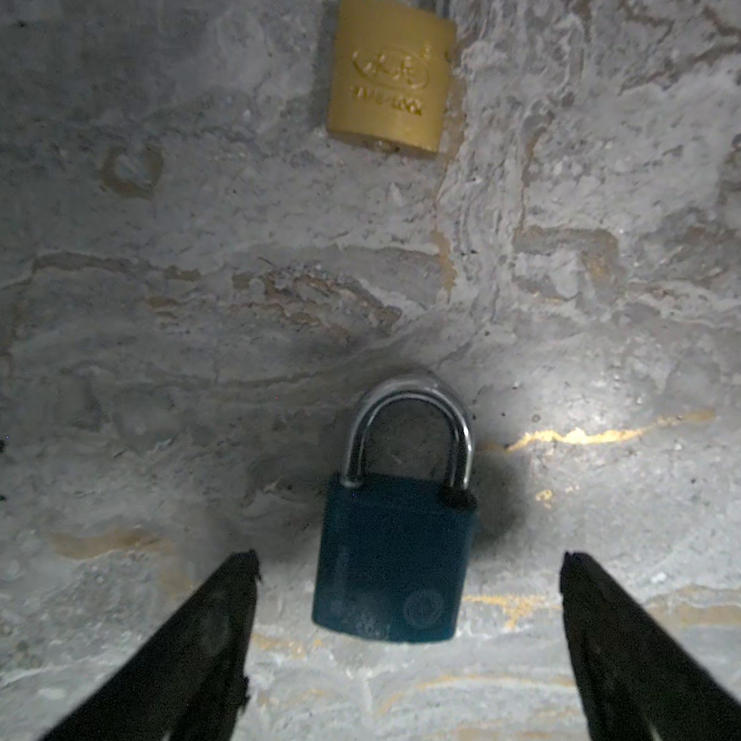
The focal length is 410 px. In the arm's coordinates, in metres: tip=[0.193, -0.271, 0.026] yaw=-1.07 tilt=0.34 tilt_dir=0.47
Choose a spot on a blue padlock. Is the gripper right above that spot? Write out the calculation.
Blue padlock: at (392, 563)
Where the gripper would land: (407, 569)
Gap right in the image ≈ -0.003 m
Gap up in the image ≈ 0.001 m
Image right, in the arm's axes = (cos(yaw), sin(yaw)) = (cos(-1.07), sin(-1.07)) = (0.480, -0.877)
Image up, in the arm's axes = (-sin(yaw), cos(yaw)) = (0.877, 0.480)
Move = gap right × image right + gap up × image up = -0.003 × (0.480, -0.877) + 0.001 × (0.877, 0.480) = (-0.001, 0.003) m
New position = tip + move = (0.193, -0.271) + (-0.001, 0.003) = (0.192, -0.268) m
Distance to move = √((-0.001)² + 0.003²) = 0.003 m
Lined up (within 0.02 m)? 0.003 < 0.02, so yes
